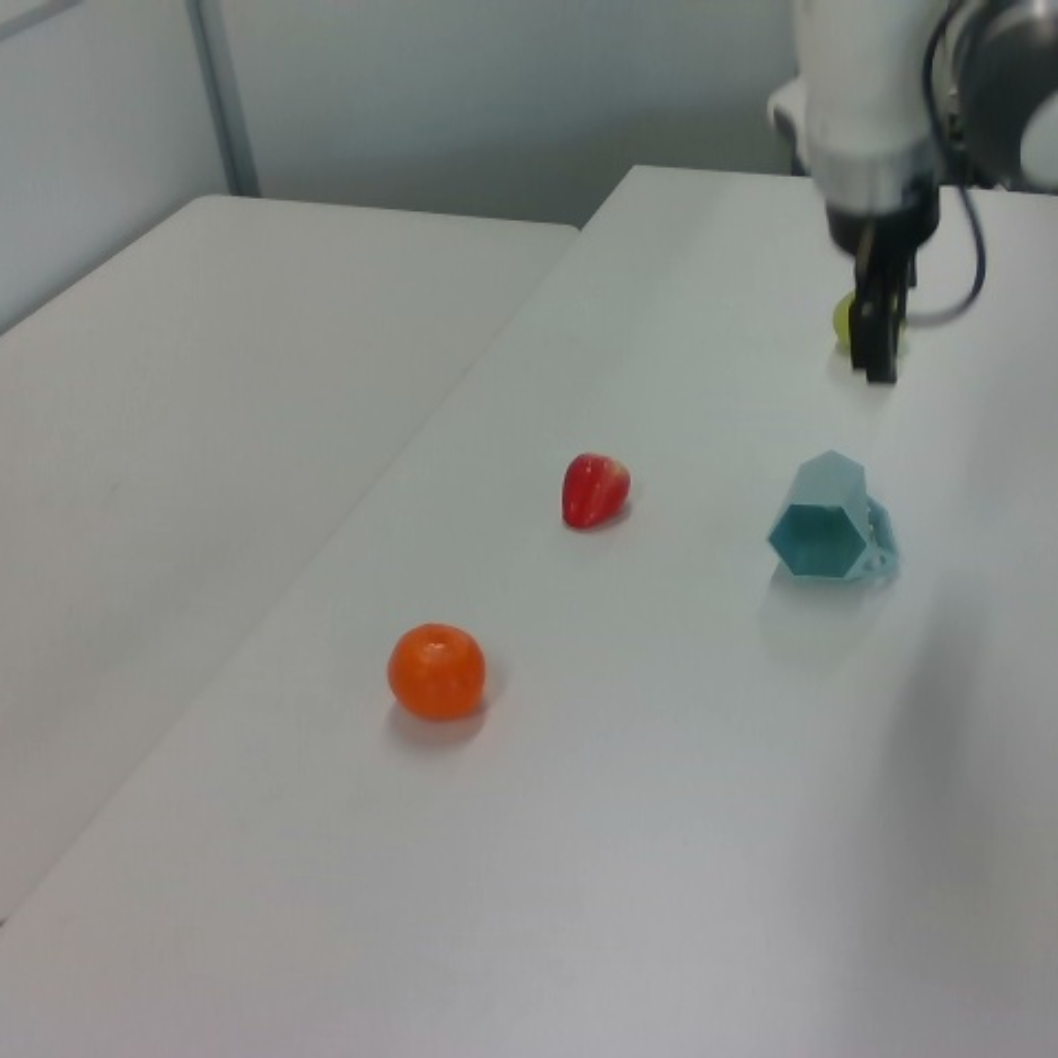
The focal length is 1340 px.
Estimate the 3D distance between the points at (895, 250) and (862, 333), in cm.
6.1
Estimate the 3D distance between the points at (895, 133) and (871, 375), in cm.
21.5
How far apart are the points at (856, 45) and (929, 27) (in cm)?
4.3
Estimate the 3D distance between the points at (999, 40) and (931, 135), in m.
0.105
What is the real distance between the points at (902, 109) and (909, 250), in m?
0.123
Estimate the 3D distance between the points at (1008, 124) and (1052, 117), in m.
0.023
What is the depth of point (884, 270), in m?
0.909
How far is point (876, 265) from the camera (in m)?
0.906
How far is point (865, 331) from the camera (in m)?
0.923
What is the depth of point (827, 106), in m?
0.804
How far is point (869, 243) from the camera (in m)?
0.891
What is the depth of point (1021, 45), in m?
0.700
